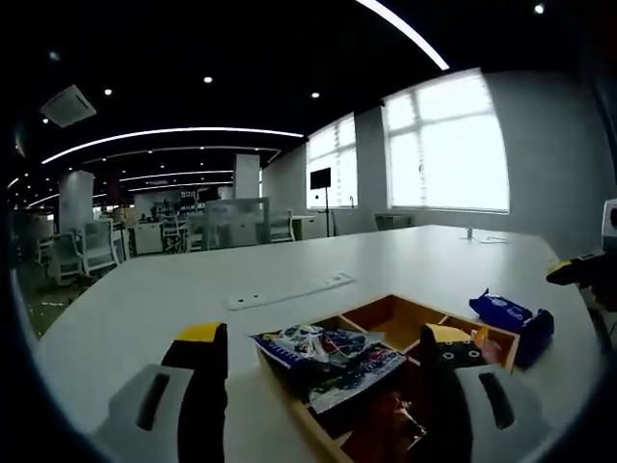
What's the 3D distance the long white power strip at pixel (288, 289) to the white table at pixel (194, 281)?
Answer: Just about 0.9 feet.
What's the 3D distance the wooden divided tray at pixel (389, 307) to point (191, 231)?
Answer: Just about 11.3 feet.
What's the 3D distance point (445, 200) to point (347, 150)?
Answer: Just about 6.7 feet.
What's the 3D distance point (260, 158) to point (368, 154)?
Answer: Just about 12.6 feet.
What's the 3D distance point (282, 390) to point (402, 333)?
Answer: Just about 0.6 feet.
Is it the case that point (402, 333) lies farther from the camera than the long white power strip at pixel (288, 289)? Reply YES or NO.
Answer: NO
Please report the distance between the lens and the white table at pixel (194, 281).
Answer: Maybe 1.4 feet.
